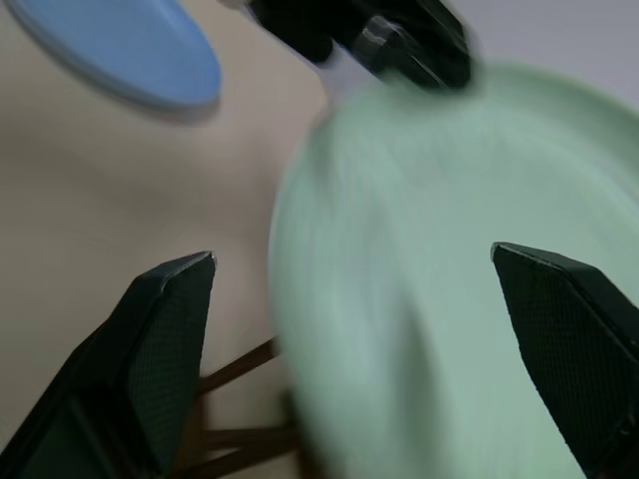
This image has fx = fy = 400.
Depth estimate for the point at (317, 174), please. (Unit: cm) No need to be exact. Its depth is about 15 centimeters.
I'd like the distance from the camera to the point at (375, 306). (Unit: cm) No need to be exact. About 14 centimeters.
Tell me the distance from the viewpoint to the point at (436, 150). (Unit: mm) 170 millimeters or so.
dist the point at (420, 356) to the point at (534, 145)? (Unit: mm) It comes to 109 millimeters.
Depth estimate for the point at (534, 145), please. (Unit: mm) Estimated at 171 millimeters.
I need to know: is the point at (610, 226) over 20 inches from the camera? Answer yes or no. no
